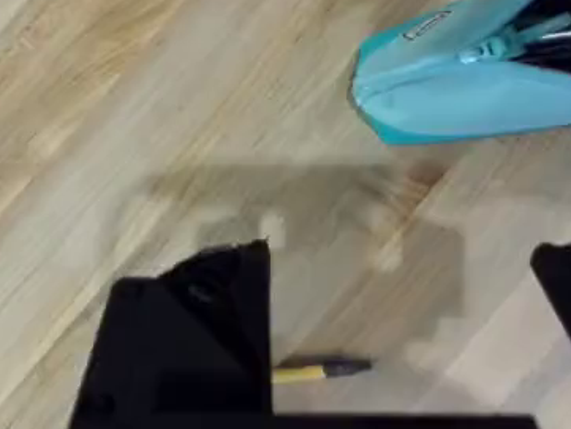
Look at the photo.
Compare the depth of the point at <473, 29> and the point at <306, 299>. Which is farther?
My answer is the point at <306, 299>.
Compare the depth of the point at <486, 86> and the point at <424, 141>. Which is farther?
My answer is the point at <424, 141>.
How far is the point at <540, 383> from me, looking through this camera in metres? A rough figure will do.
Approximately 0.42 meters.
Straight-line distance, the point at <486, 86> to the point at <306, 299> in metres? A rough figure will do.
About 0.19 meters apart.
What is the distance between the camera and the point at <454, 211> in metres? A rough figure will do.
Estimated at 0.42 meters.
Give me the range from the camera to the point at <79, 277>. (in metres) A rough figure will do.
Somewhere near 0.42 meters.
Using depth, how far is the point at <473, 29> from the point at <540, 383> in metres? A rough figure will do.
My estimate is 0.25 meters.
